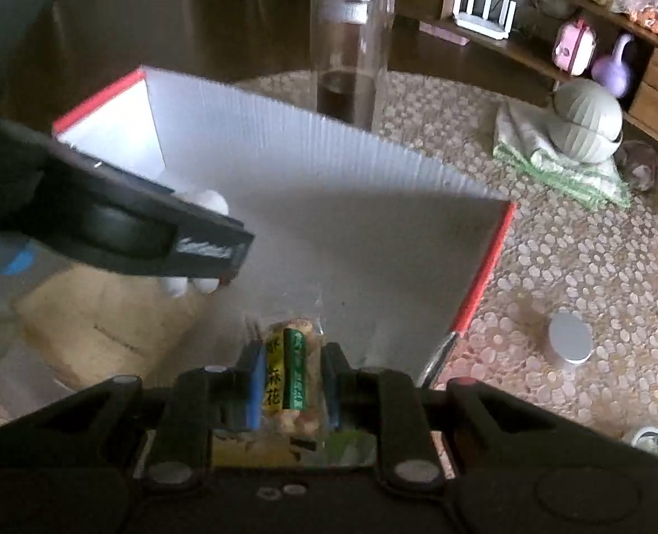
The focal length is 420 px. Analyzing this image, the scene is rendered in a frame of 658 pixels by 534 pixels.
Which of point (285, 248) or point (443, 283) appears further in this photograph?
point (285, 248)

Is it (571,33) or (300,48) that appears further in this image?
(300,48)

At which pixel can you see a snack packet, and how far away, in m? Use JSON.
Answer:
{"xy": [287, 371], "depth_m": 0.134}

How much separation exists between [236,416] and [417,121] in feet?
1.321

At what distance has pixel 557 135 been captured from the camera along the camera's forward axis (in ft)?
1.262

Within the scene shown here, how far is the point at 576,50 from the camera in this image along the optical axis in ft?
3.914

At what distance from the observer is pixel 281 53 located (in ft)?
5.275

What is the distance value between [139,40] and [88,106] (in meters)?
2.000

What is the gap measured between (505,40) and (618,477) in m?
1.852

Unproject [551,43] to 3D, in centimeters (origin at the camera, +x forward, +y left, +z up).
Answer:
(144.6, -98.9, 95.2)

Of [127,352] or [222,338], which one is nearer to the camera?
[127,352]

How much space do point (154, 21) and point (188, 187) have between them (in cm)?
221.4

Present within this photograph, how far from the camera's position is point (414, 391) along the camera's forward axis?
8.5 centimetres

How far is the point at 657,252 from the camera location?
0.335m

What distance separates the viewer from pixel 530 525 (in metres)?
0.043

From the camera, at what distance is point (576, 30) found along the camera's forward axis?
1.165 meters

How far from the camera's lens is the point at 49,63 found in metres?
1.665

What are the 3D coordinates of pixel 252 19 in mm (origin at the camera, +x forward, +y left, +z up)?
(1857, 375, 1267)
